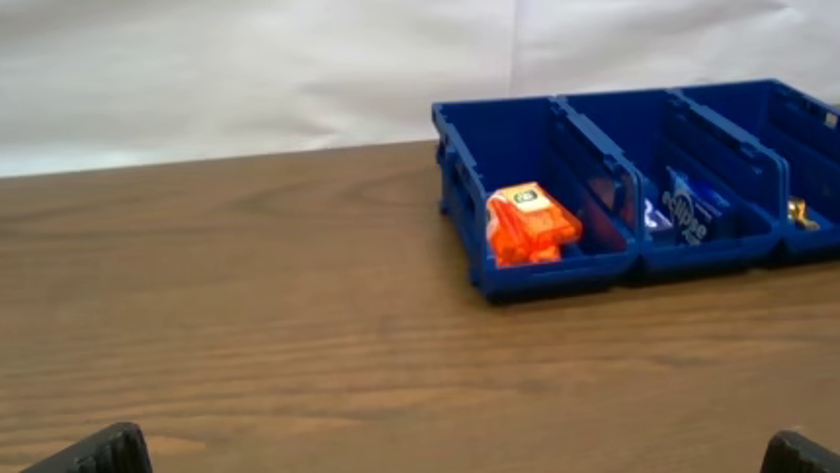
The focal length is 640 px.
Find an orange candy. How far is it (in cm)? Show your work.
Pixel: (530, 227)
Endpoints: (486, 227), (577, 218)
Size in pixels = √((577 - 486)² + (227 - 218)²) = 91 px
Real size ≈ 6.0 cm
Distance = focal length × real size / size in pixels = 640 × 6.0 / 91 = 42.2 cm
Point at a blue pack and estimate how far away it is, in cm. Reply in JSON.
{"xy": [714, 176], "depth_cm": 45.9}
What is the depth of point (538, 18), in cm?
57.6
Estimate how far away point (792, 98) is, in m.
0.494
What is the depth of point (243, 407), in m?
0.332
